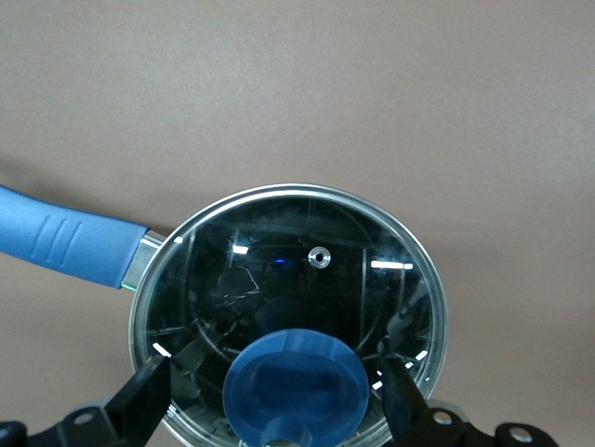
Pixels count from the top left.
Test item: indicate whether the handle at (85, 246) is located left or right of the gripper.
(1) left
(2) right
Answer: 1
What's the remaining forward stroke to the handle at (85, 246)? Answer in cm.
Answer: 2.3 centimeters
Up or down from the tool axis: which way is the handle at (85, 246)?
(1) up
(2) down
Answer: 1
